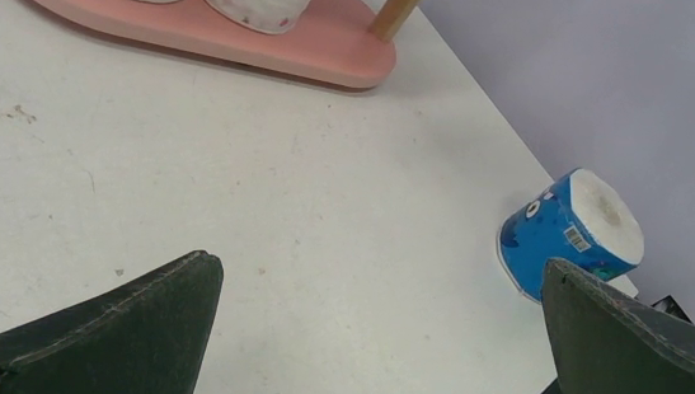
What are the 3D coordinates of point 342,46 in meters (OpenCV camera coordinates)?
(-0.004, -0.158, 0.584)

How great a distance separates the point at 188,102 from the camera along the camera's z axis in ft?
1.52

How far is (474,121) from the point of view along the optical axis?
708 millimetres

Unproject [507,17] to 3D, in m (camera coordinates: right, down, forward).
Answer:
(0.235, -0.263, 0.787)

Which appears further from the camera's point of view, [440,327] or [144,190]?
[440,327]

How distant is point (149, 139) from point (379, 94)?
282 millimetres

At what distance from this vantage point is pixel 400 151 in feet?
1.89

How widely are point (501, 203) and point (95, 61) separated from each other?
16.86 inches

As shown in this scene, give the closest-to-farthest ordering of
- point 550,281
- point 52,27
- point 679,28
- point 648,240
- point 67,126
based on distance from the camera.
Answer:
point 550,281 → point 67,126 → point 52,27 → point 679,28 → point 648,240

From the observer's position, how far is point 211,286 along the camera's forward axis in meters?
0.15

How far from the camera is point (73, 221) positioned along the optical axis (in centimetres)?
35.0

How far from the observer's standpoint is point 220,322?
359mm

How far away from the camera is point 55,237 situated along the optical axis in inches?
13.33

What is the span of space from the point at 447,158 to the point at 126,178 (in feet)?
1.16

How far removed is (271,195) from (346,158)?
0.10 m

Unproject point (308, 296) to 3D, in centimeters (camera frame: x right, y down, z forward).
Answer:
(-2.8, 7.3, 40.5)

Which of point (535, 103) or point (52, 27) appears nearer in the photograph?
point (52, 27)

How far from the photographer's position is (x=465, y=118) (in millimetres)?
697

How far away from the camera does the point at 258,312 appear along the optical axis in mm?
377

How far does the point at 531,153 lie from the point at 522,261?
312mm

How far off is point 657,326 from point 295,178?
39.8cm

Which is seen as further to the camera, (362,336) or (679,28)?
(679,28)

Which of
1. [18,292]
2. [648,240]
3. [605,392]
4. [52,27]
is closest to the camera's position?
[605,392]
